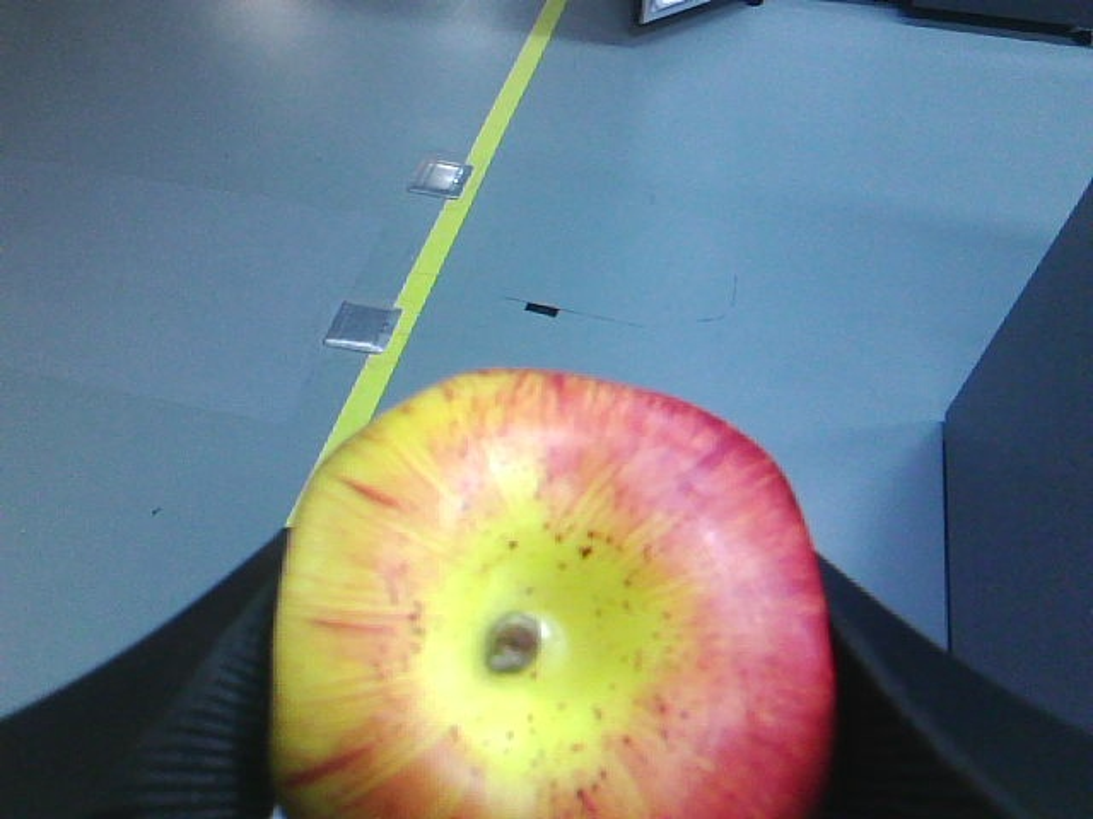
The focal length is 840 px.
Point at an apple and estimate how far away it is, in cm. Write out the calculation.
Position in the image: (552, 609)
Endpoints: (280, 593), (822, 593)
Size in the image = 822 - 280 = 542 px
True size ≈ 6.4 cm
Depth = focal length * true size / size in the image = 840 * 6.4 / 542 = 9.9 cm
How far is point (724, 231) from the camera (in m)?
1.740
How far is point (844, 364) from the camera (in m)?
1.519
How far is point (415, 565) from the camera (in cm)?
9.8
